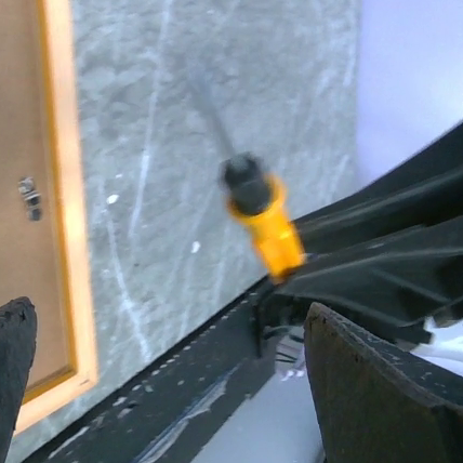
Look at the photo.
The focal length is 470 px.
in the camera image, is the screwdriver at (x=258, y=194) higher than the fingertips yes
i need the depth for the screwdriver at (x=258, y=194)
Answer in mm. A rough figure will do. 142
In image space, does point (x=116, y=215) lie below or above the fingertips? above
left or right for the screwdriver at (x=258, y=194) right
